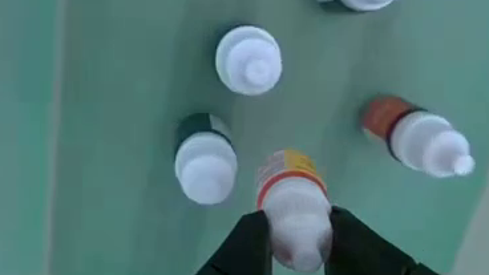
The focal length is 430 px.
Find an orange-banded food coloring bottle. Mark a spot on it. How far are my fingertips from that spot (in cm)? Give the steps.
Where the fingertips would meet: at (296, 224), depth: about 10.9 cm
Orange-banded food coloring bottle: at (290, 193), depth: about 10.0 cm
Ahead = object depth - fingertip depth = 10.0 - 10.9 = -0.9 cm
Right of the fingertips: about -0.2 cm
Down from the fingertips: about -0.9 cm
Total distance = sqrt(ahead^2 + right^2 + down^2) = sqrt((-0.9)^2 + (-0.2)^2 + (-0.9)^2) = 1.3 cm
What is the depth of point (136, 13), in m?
0.136
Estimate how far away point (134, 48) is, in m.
0.139
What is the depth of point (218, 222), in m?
0.166
